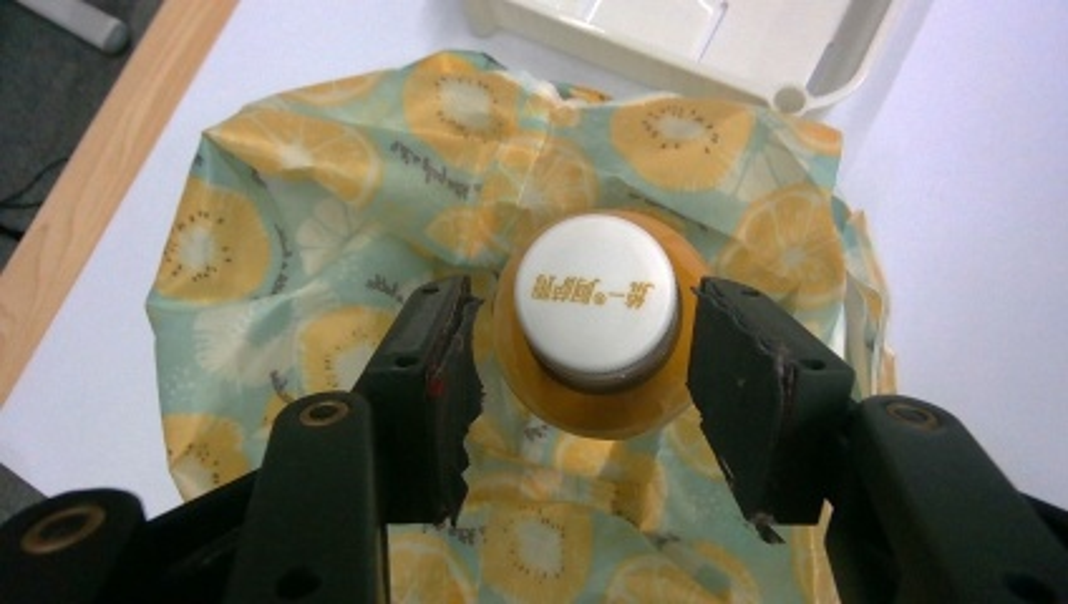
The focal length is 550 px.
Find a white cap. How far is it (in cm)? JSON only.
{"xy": [595, 275], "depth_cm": 9.9}
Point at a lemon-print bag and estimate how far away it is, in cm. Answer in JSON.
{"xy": [376, 182], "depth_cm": 18.5}
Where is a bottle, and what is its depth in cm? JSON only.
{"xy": [595, 308], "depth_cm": 9.9}
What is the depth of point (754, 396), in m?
0.080
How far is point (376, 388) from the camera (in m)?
0.075
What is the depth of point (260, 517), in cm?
5.4
